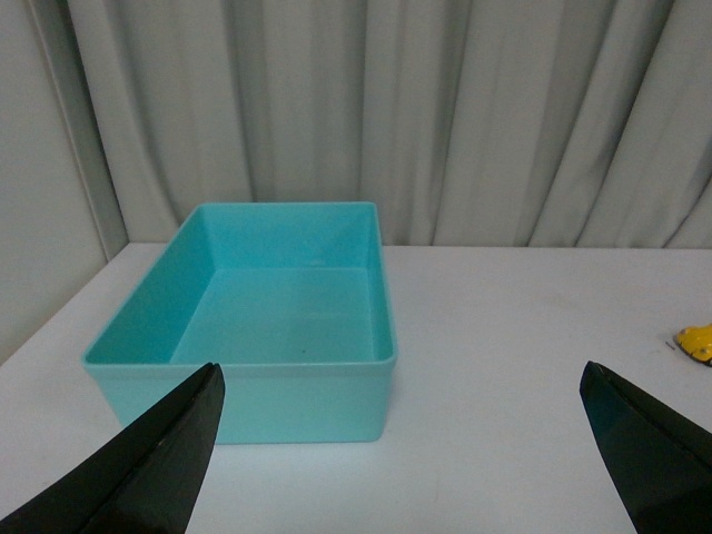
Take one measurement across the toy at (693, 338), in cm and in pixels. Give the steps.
Actual span ~ 3.6 cm
Edge pixels: (693, 326), (693, 358)
Span in the image = 358 - 326 = 32 px
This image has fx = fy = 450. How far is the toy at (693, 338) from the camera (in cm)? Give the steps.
Depth = focal length * actual span / span in the image = 450 * 3.6 / 32 = 50.6 cm
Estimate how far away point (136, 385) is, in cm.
32.9
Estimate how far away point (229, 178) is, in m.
0.599
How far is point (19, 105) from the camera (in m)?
0.489
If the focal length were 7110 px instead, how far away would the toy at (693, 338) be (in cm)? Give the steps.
Depth = focal length * actual span / span in the image = 7110 * 3.6 / 32 = 799.9 cm
